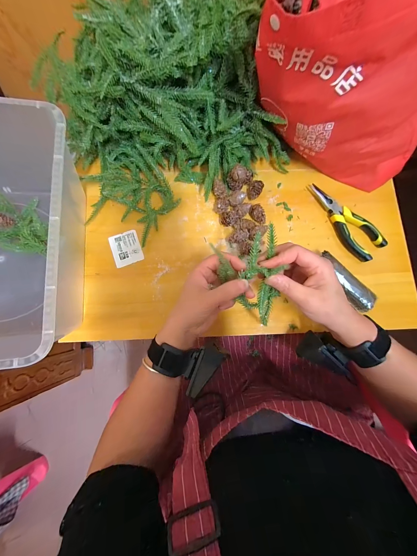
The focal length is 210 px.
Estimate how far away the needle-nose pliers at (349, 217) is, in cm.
36.1
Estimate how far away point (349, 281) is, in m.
0.323
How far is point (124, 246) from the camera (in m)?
0.355
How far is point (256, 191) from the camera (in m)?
0.358
